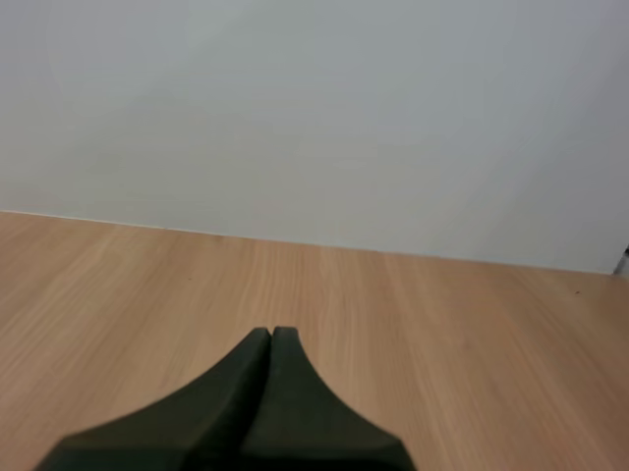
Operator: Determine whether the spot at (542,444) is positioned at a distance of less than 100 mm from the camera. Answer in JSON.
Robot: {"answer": false}
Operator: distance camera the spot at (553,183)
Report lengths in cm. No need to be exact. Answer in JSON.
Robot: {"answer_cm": 46}
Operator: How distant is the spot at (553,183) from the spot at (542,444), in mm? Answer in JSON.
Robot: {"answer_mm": 309}
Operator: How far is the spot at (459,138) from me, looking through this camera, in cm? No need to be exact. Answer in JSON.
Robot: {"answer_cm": 43}
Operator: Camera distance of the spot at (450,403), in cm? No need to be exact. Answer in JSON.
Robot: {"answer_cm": 30}
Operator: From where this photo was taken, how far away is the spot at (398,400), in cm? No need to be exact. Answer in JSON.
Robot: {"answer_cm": 30}
